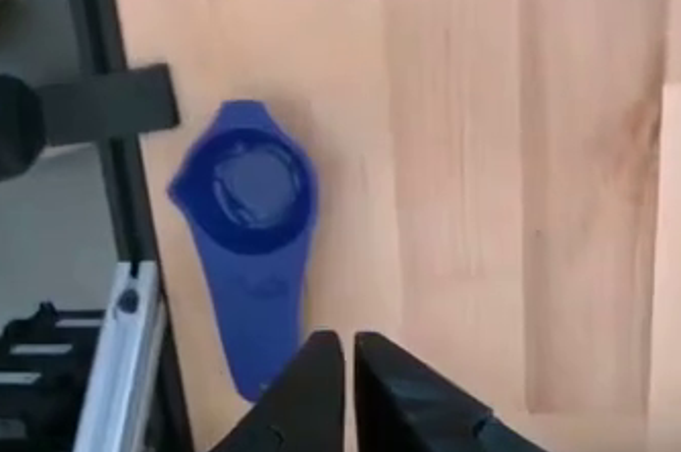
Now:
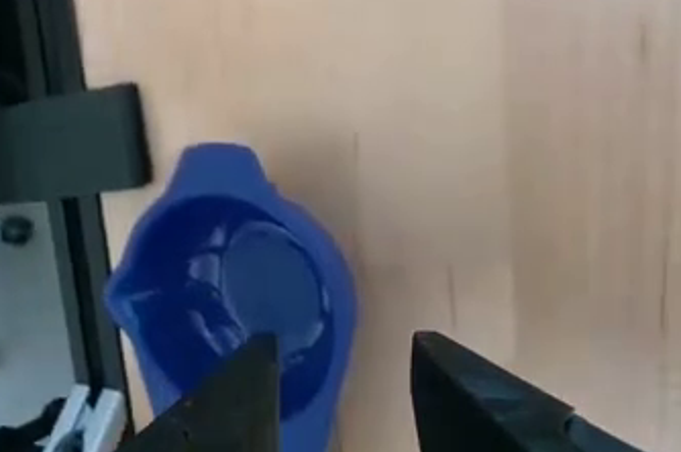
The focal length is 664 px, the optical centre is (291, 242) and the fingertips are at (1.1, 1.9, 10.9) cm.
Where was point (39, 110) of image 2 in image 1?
[102, 80]
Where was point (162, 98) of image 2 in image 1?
[182, 72]
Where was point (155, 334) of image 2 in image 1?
[201, 216]
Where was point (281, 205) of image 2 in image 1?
[282, 133]
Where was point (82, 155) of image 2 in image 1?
[135, 110]
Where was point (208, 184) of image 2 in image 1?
[238, 122]
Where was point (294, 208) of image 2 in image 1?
[288, 134]
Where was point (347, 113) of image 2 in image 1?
[301, 84]
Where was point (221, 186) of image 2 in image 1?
[247, 124]
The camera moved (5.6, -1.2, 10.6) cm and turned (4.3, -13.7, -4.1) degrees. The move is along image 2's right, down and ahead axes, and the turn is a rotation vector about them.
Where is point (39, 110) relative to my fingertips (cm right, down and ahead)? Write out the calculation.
Same point in image 1: (102, 80)
Lens distortion: small
With the camera's turn undone = (102, 80) rotated by (-4.3, 13.7, 4.1) degrees = (277, 130)
Parallax in x = 277 - 39 = 238 px
Pixels from centre = 277 - 291 = -14 px
Depth = (focal length * move right - pixels from centre * move ahead) / parallax = (664 * 5.6 - (-14) * 10.6) / 238 = (3718.4 - (-148.4)) / 238 = 3866.8 / 238 = 16.2 cm
Right of the camera = (x - centre x) * depth / focal length = (39 - 291) * 16.2 / 664 = -6.1 cm
Down from the camera = (y - centre y) * depth / focal length = (110 - 242) * 16.2 / 664 = -3.2 cm
From the fingertips = (right, down, depth) - fingertips = (-6.1, -3.2, 16.2) - (1.1, 1.9, 10.9) = (-7.2, -5.1, 5.3) cm
Between the fingers? no
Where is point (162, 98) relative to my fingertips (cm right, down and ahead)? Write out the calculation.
Same point in image 1: (182, 72)
Lens distortion: small
With the camera's turn undone = (182, 72) rotated by (-4.3, 13.7, 4.1) degrees = (353, 124)
Parallax in x = 353 - 162 = 191 px
Pixels from centre = 353 - 291 = 62 px
Depth = (focal length * move right - pixels from centre * move ahead) / parallax = (664 * 5.6 - 62 * 10.6) / 191 = (3718.4 - 657.2) / 191 = 3061.2 / 191 = 16.0 cm
Right of the camera = (x - centre x) * depth / focal length = (162 - 291) * 16.0 / 664 = -3.1 cm
Down from the camera = (y - centre y) * depth / focal length = (98 - 242) * 16.0 / 664 = -3.5 cm
From the fingertips = (right, down, depth) - fingertips = (-3.1, -3.5, 16.0) - (1.1, 1.9, 10.9) = (-4.2, -5.4, 5.1) cm
Between the fingers? no
